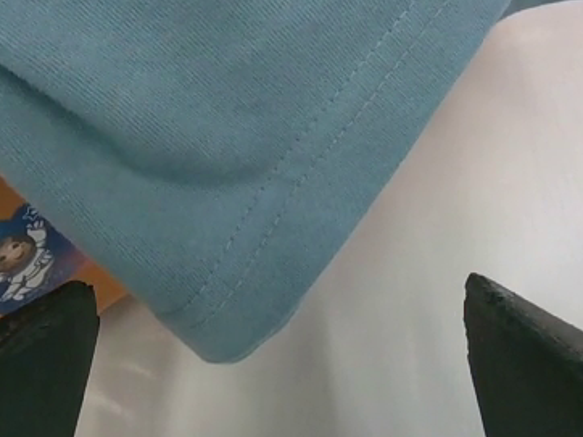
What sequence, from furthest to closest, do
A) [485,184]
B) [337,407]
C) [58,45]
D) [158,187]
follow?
[485,184], [337,407], [158,187], [58,45]

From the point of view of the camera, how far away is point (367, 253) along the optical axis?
0.250 m

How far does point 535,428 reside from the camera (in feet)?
0.351

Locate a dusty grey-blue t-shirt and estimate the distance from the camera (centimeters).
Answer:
(231, 36), 11.4 centimeters

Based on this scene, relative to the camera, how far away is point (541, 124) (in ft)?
0.882

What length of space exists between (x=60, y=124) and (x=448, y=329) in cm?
17.0

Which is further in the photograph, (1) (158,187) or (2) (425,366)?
(2) (425,366)

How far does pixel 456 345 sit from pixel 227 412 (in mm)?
87

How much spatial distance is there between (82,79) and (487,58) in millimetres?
228

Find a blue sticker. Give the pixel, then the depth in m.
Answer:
[7,260], 0.161 m

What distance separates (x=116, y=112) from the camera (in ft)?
0.355

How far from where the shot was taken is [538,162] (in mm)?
261

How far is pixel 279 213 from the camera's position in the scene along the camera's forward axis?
0.134 meters

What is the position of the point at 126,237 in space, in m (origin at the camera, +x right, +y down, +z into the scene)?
(-0.031, 0.004, 0.119)

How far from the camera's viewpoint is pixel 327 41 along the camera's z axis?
123 millimetres

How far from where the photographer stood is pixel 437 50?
0.440 feet

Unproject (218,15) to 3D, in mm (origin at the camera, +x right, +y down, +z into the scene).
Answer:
(-13, -36, 112)

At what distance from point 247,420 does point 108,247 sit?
0.424ft

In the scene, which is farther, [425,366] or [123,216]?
[425,366]
